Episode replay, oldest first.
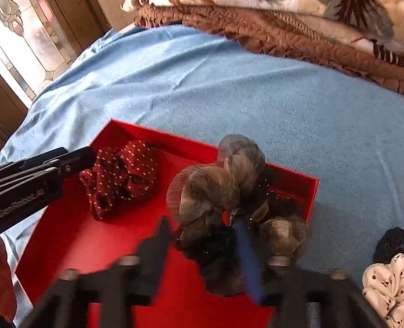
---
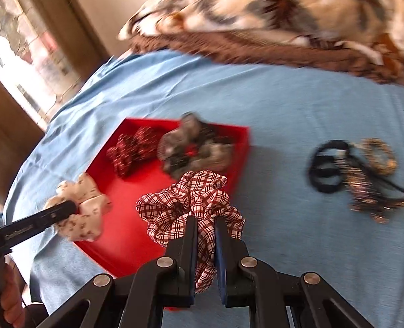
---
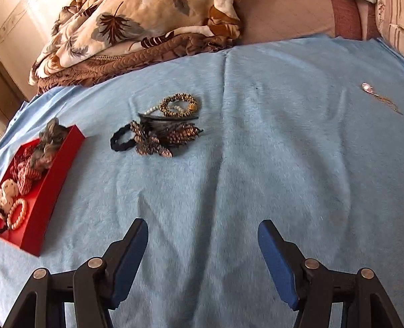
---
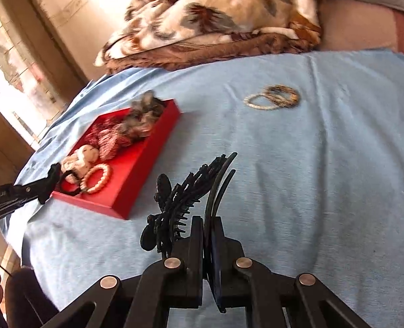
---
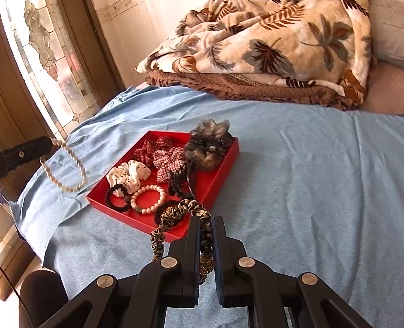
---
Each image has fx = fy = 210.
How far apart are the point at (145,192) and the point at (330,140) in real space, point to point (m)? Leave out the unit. 0.404
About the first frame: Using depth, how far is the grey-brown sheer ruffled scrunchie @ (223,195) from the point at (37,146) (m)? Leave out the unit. 0.391
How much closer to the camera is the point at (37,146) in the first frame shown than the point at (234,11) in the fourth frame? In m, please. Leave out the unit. 0.088
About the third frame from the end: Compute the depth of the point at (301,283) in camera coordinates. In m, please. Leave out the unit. 0.062
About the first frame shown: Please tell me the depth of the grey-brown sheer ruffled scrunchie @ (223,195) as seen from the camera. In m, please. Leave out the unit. 0.119
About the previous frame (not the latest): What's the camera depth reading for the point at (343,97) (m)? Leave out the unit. 0.271
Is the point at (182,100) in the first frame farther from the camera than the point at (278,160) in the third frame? Yes.
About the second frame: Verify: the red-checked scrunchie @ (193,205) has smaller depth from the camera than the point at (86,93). Yes.
